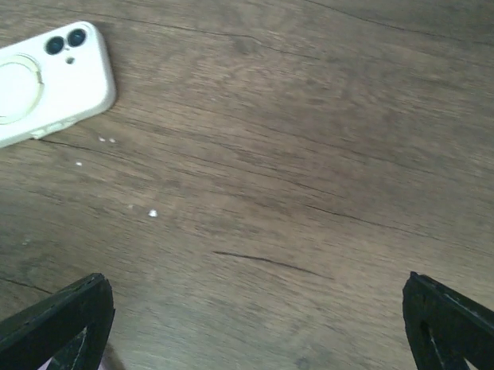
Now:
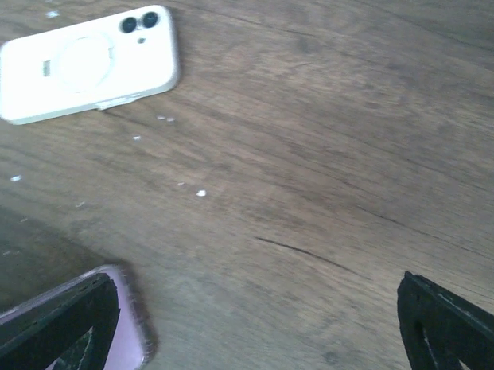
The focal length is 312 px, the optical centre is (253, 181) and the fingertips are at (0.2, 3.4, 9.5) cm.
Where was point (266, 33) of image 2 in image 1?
[200, 38]
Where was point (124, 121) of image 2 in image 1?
[63, 147]
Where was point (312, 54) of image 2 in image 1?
[250, 55]
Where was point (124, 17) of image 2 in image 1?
[49, 37]
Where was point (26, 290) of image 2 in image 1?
out of view
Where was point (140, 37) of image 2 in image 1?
[68, 57]
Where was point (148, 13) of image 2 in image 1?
[74, 31]
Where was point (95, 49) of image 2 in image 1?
[21, 75]
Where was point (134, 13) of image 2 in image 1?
[60, 32]
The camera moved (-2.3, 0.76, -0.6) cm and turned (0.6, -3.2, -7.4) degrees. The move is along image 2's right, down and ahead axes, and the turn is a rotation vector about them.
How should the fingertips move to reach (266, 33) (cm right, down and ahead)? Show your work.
In image 1: (200, 38)
Lens distortion: small
Corrected for the turn = (200, 38) rotated by (-0.6, 3.2, 7.4) degrees = (236, 38)
Disparity in x = 236 − 266 = -30 px
Pixels from centre = 236 − 253 = -17 px
Depth = (focal length × move right − pixels from centre × move ahead) ÷ disparity = (312 × (-2.3) − (-17) × (-0.6)) ÷ (-30) = (-717.6 − 10.2) ÷ (-30) = -727.8 ÷ (-30) = 24.3 cm
Right of the camera ≈ 1.0 cm
Down from the camera ≈ -11.7 cm
From the fingertips = (right, down, depth) − fingertips = (1.0, -11.7, 24.3) − (0.2, 3.4, 9.5) = (0.8, -15.1, 14.8) cm
Between the fingers? no
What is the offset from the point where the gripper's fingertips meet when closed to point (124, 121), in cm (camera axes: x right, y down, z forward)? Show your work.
In image 1: (63, 147)
Lens distortion: small
Corrected for the turn = (63, 147) rotated by (-0.6, 3.2, 7.4) degrees = (92, 129)
Disparity in x = 92 − 124 = -32 px
Pixels from centre = 92 − 253 = -161 px
Depth = (focal length × move right − pixels from centre × move ahead) ÷ disparity = (312 × (-2.3) − (-161) × (-0.6)) ÷ (-32) = (-717.6 − 96.6) ÷ (-32) = -814.2 ÷ (-32) = 25.4 cm
Right of the camera = (x − centre x) × depth ÷ focal length = (124 − 253) × 25.4 ÷ 312 = -10.5 cm
Down from the camera = (y − centre y) × depth ÷ focal length = (121 − 181) × 25.4 ÷ 312 = -4.9 cm
From the fingertips = (right, down, depth) − fingertips = (-10.5, -4.9, 25.4) − (0.2, 3.4, 9.5) = (-10.7, -8.3, 15.9) cm
Between the fingers? no
